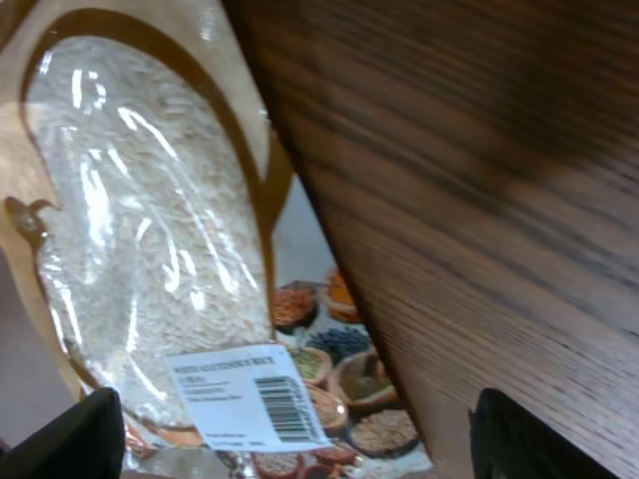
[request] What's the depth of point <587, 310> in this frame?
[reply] 11.7cm
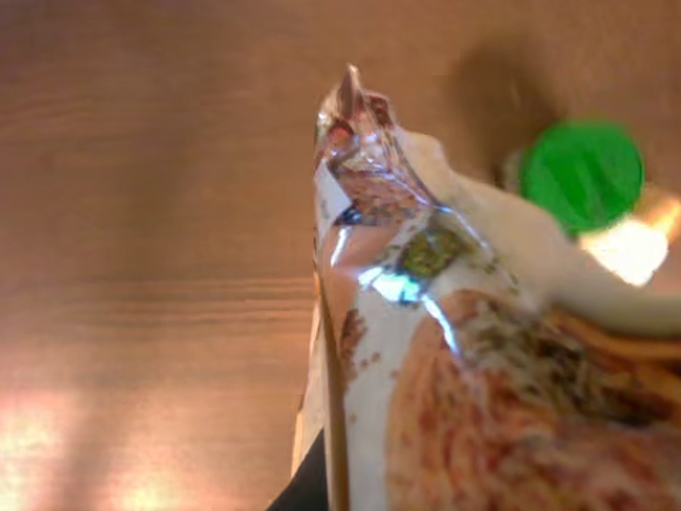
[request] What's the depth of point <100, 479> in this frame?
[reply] 44.2cm
